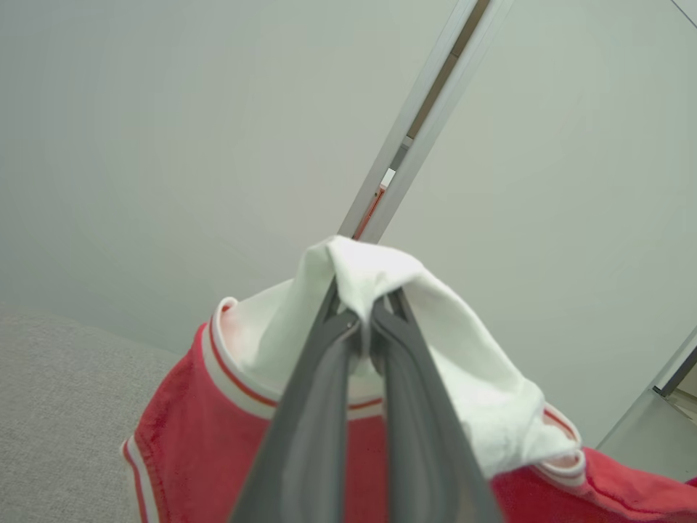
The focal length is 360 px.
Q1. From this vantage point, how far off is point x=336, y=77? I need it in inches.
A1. 24.4 inches

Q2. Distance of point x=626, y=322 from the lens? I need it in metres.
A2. 0.922 metres

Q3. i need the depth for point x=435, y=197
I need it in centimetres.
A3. 71.7 centimetres

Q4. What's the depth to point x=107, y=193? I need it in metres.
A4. 0.629 metres

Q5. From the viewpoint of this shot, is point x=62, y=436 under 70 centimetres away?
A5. yes

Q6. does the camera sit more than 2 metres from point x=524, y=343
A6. no

